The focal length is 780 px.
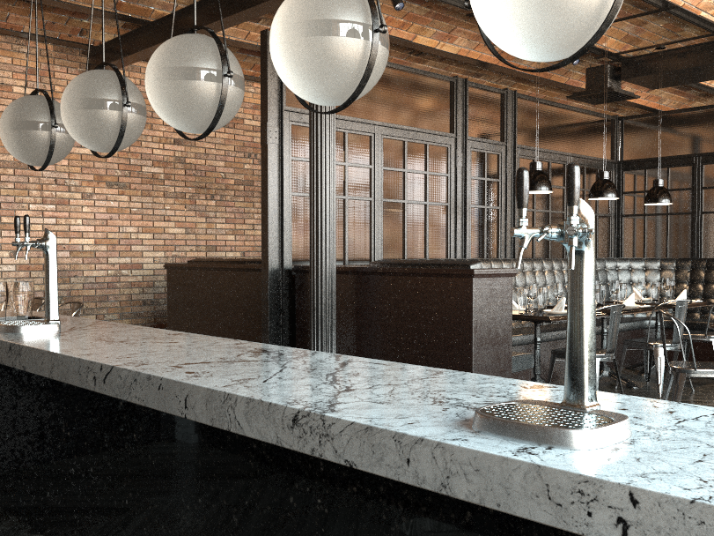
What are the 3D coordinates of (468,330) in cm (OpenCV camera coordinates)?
(75, 41, 517)

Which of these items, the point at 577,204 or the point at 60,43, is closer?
the point at 577,204

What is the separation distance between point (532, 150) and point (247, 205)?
3.78 metres

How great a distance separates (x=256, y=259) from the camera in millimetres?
7521

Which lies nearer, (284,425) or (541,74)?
(284,425)

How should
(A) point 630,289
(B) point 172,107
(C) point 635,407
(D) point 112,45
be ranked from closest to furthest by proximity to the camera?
(C) point 635,407 → (B) point 172,107 → (D) point 112,45 → (A) point 630,289

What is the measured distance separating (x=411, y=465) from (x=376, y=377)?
0.71 m

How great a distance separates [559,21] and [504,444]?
33.5 inches

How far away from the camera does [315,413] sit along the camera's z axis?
175 centimetres

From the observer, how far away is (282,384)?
2.12m

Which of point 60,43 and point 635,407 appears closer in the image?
point 635,407

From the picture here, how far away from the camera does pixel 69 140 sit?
12.6 ft

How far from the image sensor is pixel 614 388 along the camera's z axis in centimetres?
718

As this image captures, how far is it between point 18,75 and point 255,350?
22.5 ft

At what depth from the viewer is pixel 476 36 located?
28.1 ft

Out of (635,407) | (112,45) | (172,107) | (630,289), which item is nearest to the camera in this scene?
(635,407)

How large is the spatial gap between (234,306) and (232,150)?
3.53 metres

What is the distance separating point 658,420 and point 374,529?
730 millimetres

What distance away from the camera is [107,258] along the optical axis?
9.13 meters

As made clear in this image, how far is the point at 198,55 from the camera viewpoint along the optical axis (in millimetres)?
2629

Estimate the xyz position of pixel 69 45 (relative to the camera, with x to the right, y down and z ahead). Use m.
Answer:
(-3.08, -2.38, 8.58)

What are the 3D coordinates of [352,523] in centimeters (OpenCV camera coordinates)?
(-1, 64, 196)

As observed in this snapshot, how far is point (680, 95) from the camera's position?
11.7 m
